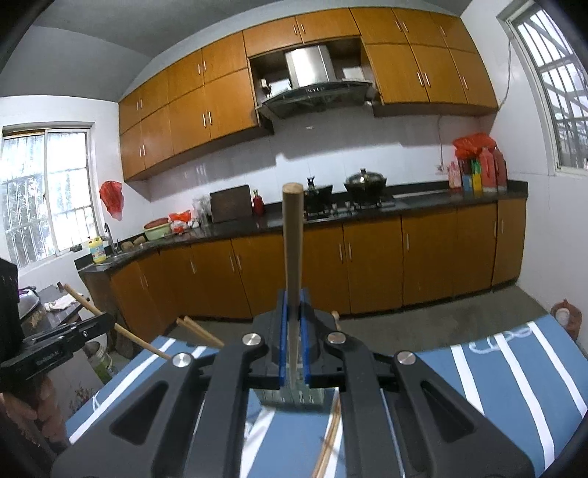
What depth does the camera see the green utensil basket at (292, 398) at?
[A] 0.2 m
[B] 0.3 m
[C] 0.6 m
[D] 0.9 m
B
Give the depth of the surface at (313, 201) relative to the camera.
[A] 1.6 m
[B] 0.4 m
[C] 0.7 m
A
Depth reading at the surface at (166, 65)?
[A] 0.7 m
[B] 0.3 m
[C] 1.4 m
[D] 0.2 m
C
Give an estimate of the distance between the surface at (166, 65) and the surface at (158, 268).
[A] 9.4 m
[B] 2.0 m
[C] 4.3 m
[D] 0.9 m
B
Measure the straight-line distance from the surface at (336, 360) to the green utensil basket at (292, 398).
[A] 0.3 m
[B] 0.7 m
A
